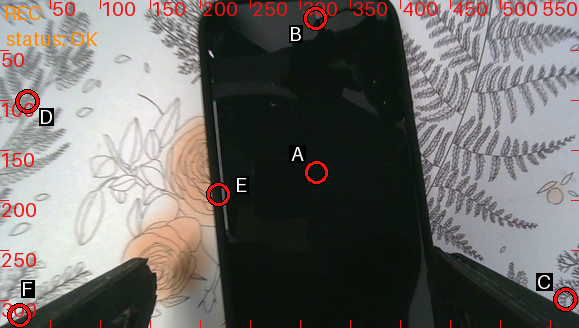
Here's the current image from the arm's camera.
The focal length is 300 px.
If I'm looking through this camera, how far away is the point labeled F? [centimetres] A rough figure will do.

11 centimeters

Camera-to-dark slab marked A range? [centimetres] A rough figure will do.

11 centimeters

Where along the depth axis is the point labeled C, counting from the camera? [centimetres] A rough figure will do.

12 centimeters

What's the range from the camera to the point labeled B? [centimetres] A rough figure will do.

12 centimeters

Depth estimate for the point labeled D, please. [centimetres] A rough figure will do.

11 centimeters

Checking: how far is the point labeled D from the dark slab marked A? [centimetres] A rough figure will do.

11 centimeters

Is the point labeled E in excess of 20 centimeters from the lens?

Nope

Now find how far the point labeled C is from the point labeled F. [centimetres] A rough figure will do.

21 centimeters

